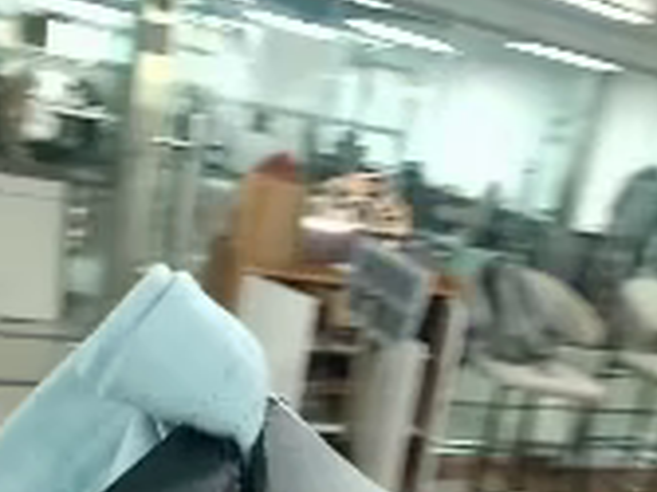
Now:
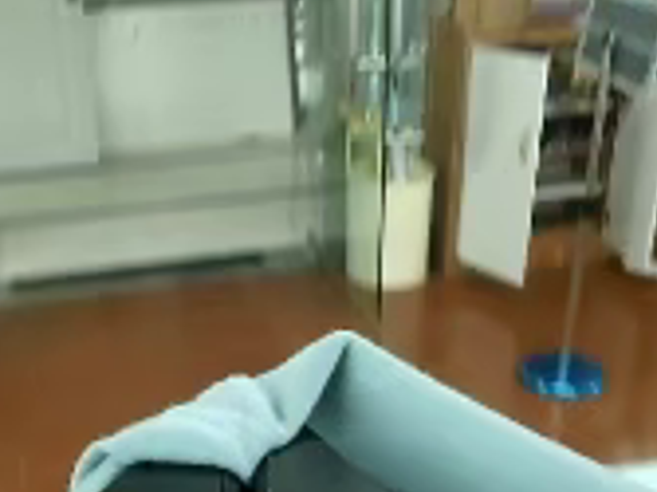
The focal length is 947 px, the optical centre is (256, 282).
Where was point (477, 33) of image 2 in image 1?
[252, 265]
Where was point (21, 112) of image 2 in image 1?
out of view
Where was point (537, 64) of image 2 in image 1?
[302, 305]
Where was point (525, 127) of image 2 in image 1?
[283, 362]
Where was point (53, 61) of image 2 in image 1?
out of view
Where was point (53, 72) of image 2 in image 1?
out of view
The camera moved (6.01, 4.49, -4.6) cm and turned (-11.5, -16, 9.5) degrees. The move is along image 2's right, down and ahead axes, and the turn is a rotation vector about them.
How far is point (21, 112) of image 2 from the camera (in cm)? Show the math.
Match in image 1: out of view, so can't triangulate
Depth by eye ≈ 250.4 cm
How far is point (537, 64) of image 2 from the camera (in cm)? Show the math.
Match in image 1: (302, 305)
Lens distortion: small
With the camera's turn undone = (302, 305) rotated by (11.5, 16, -9.5) degrees = (568, 77)
Parallax in x = 568 - 537 = 31 px
Pixels from centre = 568 - 256 = 312 px
Depth = (focal length · move right - pixels from centre · move ahead) / parallax = (947 · 6.01 - 312 · (-4.6)) / 31 = (5691.47 - (-1435.2)) / 31 = 7126.67 / 31 = 229.9 cm
